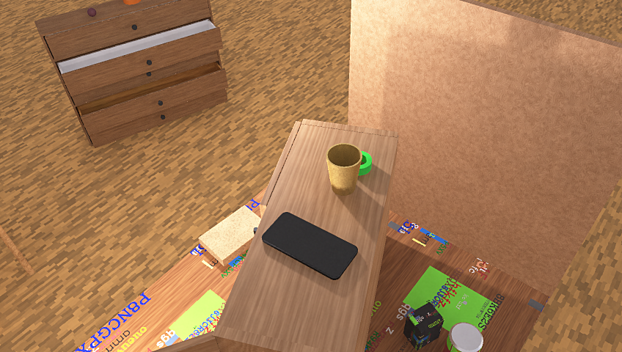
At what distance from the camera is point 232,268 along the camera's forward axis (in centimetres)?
127.2

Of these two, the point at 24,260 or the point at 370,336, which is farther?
the point at 24,260

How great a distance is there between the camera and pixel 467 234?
166.6 centimetres

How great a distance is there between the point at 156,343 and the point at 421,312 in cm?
59.5

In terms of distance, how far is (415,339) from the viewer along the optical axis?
3.555 feet

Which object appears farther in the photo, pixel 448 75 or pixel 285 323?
pixel 448 75

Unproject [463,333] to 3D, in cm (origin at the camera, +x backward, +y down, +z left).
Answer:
(-99.9, 31.4, -30.5)

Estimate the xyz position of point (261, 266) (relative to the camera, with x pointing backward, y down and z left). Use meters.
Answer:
(-0.844, 0.153, 0.083)

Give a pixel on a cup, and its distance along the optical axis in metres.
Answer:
(343, 175), 0.903 metres

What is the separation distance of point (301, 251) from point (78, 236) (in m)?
2.001

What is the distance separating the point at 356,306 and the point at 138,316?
63.4cm

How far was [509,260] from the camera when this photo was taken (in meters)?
1.612

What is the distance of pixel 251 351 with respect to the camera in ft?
2.509

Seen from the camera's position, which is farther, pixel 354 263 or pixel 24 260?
pixel 24 260

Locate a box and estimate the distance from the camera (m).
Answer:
(423, 325), 1.054 m

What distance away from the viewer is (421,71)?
1.400m

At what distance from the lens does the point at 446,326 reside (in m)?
1.142

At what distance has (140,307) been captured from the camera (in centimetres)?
120.0

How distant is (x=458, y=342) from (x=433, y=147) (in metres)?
0.696

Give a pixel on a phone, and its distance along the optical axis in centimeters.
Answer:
(310, 245), 86.2 centimeters
